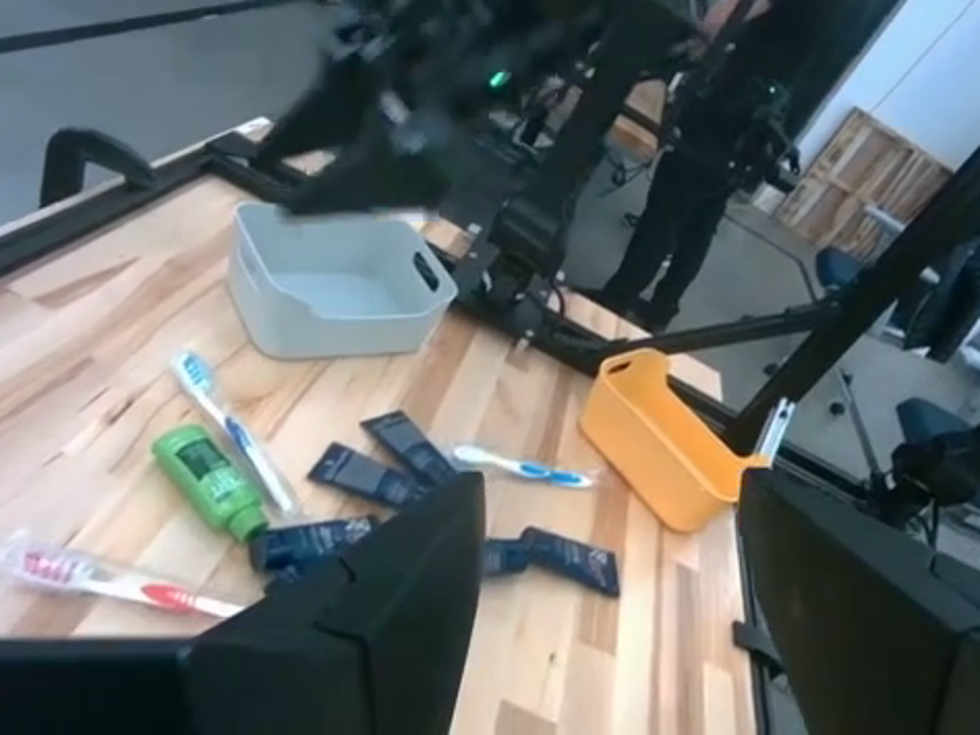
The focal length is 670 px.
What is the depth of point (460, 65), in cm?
34.9
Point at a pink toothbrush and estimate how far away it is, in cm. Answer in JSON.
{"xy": [50, 568], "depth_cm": 39.3}
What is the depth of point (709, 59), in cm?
204.8
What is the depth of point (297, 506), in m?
0.519
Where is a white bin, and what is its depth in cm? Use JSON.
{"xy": [340, 286], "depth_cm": 73.6}
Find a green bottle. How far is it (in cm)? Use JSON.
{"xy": [212, 483], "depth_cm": 47.2}
